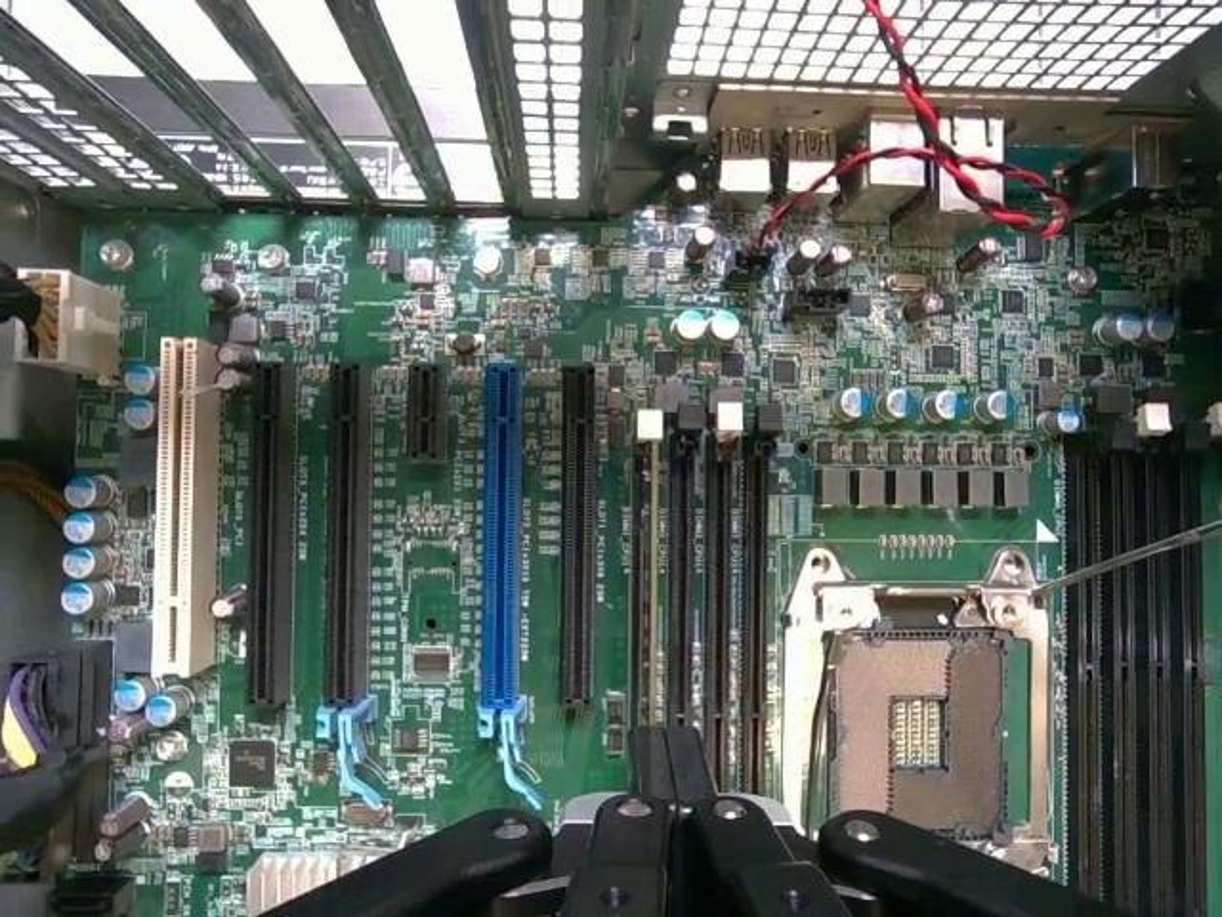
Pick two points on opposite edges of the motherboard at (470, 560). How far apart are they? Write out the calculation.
Actual size ~ 27.2 cm
Endpoints: (107, 567), (1075, 549)
Size in pixels = sqrt((1075 - 107)**2 + (567 - 549)**2) = 968 px
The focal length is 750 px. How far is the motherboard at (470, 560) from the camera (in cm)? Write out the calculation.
Distance = focal length * actual size / size in pixels = 750 * 27.2 / 968 = 21.1 cm
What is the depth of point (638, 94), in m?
0.18
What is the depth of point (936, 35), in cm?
15.9
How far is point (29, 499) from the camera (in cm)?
19.2
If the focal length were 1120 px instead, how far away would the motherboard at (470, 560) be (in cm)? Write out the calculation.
Distance = focal length * actual size / size in pixels = 1120 * 27.2 / 968 = 31.5 cm
